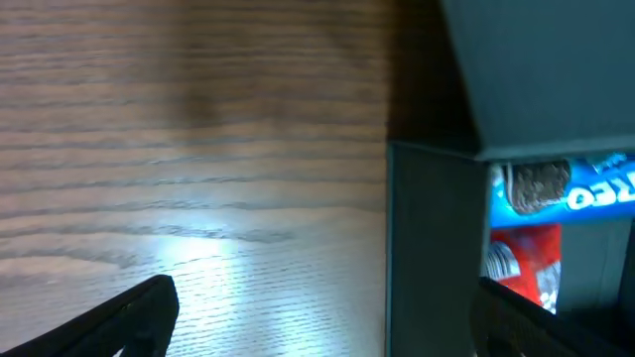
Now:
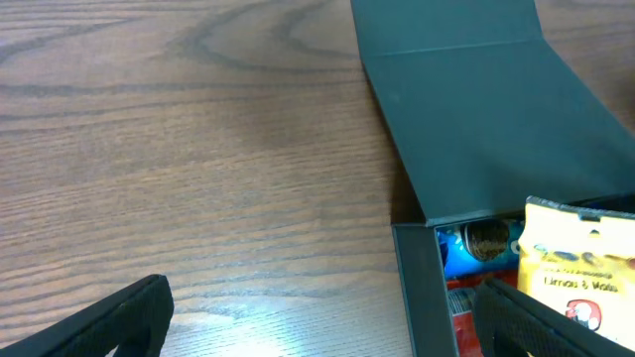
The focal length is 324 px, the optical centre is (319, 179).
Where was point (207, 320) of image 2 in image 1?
[72, 269]
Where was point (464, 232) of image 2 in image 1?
[508, 171]
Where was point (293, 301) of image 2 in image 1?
[219, 246]
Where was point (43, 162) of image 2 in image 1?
out of view
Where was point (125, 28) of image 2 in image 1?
out of view
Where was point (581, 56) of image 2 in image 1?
out of view
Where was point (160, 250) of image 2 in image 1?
out of view
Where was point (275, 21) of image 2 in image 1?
out of view
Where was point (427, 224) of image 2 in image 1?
[480, 157]
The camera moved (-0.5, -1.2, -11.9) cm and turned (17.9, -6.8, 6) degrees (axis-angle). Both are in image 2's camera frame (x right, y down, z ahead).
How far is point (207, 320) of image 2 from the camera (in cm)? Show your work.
In image 1: (72, 269)
Lens distortion: small
Without the rotation = (72, 269) rotated by (-17.9, 6.8, -6) degrees = (112, 406)
Shift in x = 112 - 207 = -95 px
Pixels from centre = 112 - 319 = -207 px
Depth = (focal length * move right - pixels from centre * move ahead) / shift = (324 * (-0.5) - (-207) * (-11.9)) / (-95) = (-162 - 2463.3) / (-95) = -2625.3 / (-95) = 27.6 cm
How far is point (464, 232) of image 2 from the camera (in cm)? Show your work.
In image 1: (508, 171)
Lens distortion: small
Without the rotation = (508, 171) rotated by (-17.9, 6.8, -6) degrees = (575, 254)
Shift in x = 575 - 464 = 111 px
Pixels from centre = 575 - 319 = 256 px
Depth = (focal length * move right - pixels from centre * move ahead) / shift = (324 * (-0.5) - 256 * (-11.9)) / 111 = (-162 - (-3046.4)) / 111 = 2884.4 / 111 = 26.0 cm
